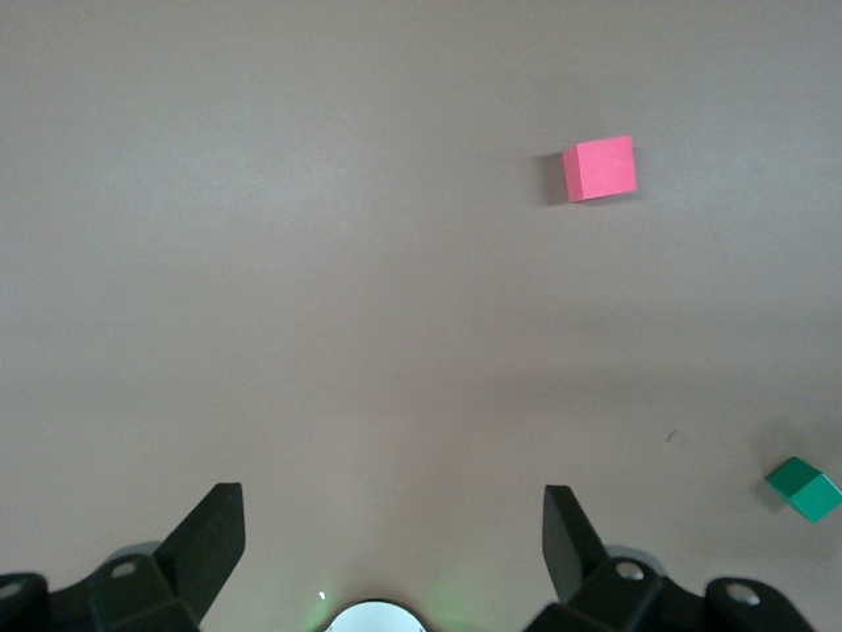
**Question:** Should I advise someone starting from the red cube at (597, 165) to search to the right in the image for the green cube at (803, 486)? Format: JSON
**Answer:** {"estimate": "yes"}

**Question:** With y measured upward from the image's bottom edge, is the y of the red cube at (597, 165) less than the y of the green cube at (803, 486)? Format: JSON
**Answer:** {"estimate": "no"}

**Question:** Dragging a cursor across the photo from the right edge to the left edge, which would it pass first, the red cube at (597, 165) or the green cube at (803, 486)? Format: JSON
**Answer:** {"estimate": "the green cube"}

